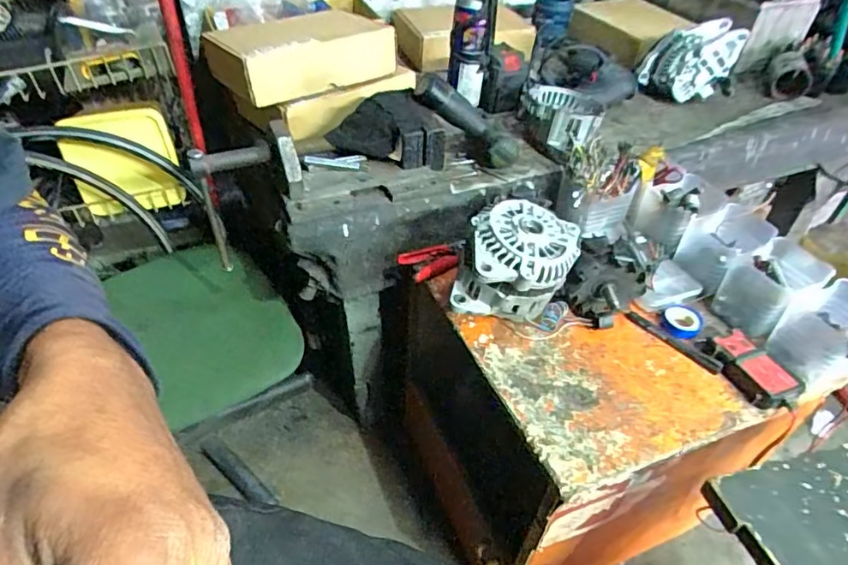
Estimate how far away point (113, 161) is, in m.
1.003
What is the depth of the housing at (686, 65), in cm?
106.4
